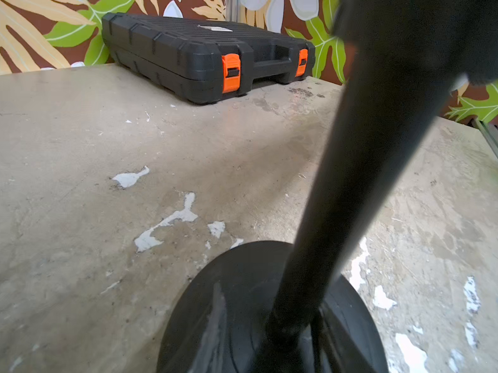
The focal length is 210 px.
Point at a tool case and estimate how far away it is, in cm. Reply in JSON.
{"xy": [202, 58], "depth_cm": 29.1}
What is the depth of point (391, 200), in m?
0.23
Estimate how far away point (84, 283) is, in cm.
12.5
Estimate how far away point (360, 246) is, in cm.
17.7
